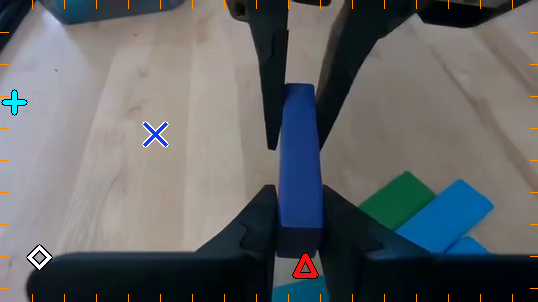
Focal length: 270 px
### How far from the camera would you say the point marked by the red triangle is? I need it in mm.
167 millimetres

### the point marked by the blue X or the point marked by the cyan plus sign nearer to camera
the point marked by the blue X

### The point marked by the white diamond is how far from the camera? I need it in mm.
190 millimetres

